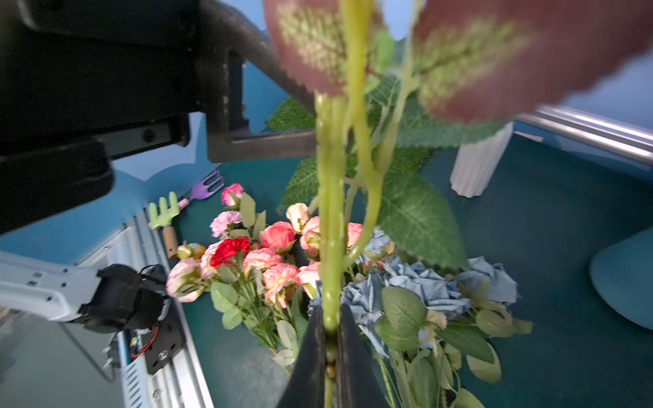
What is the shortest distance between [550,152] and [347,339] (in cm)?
58.2

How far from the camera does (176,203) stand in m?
0.608

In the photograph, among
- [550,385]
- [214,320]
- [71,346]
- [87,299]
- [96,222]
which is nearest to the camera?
[550,385]

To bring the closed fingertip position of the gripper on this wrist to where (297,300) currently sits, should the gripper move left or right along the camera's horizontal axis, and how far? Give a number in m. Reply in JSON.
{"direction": "left", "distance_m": 0.047}

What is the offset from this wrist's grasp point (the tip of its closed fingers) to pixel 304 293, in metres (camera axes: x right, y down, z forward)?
(-0.036, 0.106, 0.284)

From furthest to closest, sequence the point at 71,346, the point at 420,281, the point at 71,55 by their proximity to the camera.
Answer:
the point at 71,346, the point at 420,281, the point at 71,55

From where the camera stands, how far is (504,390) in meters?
0.289

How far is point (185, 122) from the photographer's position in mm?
112

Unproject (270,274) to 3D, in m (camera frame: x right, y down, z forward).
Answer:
(-0.093, 0.126, 0.381)

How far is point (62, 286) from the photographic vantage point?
327mm

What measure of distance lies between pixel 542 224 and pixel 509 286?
0.590 ft

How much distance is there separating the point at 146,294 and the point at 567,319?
0.676 m

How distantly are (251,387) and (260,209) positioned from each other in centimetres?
31.5

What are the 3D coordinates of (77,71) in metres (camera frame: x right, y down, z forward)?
(-0.076, -0.034, 0.069)

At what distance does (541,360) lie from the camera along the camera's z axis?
0.295 meters

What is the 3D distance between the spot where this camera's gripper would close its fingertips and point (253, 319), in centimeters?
33.6

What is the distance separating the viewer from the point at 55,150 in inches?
2.54

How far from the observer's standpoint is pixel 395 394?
1.001ft

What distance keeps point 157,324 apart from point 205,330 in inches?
4.08

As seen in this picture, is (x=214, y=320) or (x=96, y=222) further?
(x=96, y=222)

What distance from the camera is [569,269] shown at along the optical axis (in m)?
0.339

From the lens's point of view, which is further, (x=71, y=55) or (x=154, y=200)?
(x=154, y=200)

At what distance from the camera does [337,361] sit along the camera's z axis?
0.243 ft

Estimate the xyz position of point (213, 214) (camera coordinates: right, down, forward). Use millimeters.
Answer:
(-284, 50, 578)

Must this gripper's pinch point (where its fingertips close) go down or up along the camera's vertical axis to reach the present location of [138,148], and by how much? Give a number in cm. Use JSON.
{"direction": "up", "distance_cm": 6.8}

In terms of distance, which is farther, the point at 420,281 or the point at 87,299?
the point at 87,299

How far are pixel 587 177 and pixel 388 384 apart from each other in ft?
1.559
